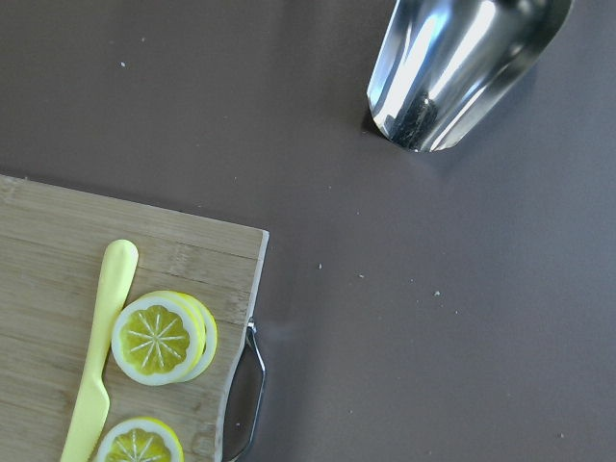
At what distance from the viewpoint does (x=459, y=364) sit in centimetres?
29.9

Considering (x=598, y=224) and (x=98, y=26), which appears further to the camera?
(x=98, y=26)

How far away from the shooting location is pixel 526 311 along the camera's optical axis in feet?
0.97

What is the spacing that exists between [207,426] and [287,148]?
7.73 inches

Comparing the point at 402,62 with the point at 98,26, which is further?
the point at 98,26

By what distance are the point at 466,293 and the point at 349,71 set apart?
173 mm

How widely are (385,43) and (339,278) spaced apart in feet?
0.52

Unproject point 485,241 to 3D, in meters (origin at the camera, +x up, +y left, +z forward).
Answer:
(-0.008, -0.119, 0.301)

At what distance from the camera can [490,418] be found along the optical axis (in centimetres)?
29.6

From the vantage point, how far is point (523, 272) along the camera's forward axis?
298 mm

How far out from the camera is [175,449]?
289 mm

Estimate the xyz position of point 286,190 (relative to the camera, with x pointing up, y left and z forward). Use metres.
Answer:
(0.028, 0.016, 0.314)

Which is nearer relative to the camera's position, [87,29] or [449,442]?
[449,442]

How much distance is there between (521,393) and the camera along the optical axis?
295 mm

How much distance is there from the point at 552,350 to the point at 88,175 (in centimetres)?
34.7

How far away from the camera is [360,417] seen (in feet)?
1.00

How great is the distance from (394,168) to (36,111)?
268mm

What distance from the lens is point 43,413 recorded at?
0.996 ft

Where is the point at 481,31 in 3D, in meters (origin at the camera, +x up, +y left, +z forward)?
(0.126, -0.110, 0.283)

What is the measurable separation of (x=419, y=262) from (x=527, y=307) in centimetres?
7.7

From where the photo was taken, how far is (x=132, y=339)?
11.36 inches
